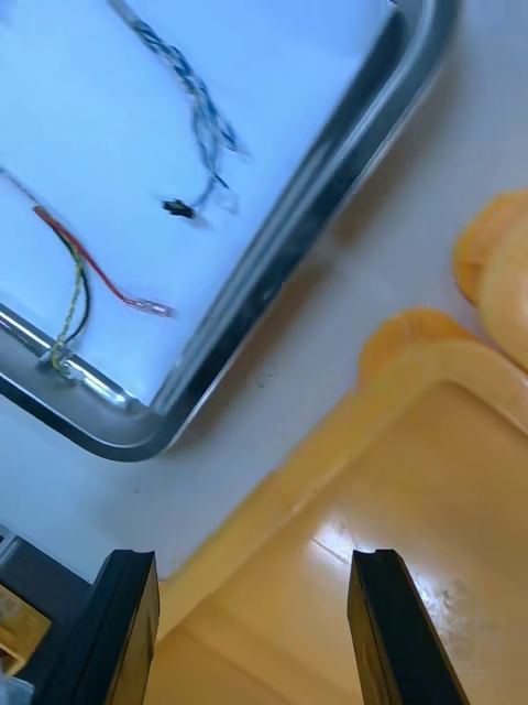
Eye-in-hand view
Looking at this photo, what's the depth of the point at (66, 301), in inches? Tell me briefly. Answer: Around 9.2 inches.
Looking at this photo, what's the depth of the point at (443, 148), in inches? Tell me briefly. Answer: Around 7.1 inches.
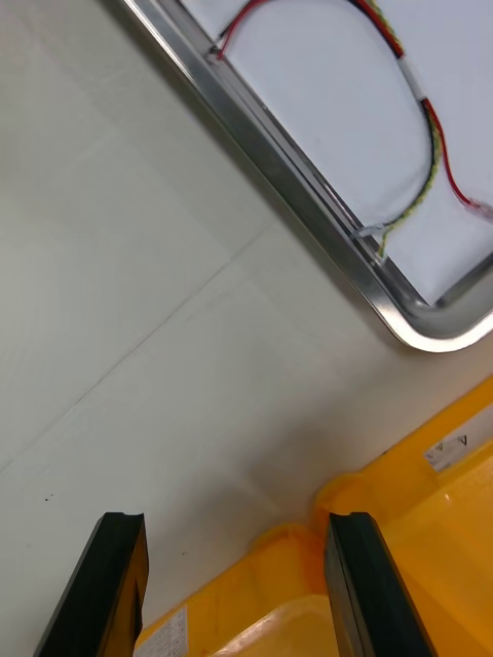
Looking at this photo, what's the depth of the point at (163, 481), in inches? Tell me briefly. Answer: Around 11.2 inches.
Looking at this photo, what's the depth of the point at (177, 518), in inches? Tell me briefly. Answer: Around 11.6 inches.
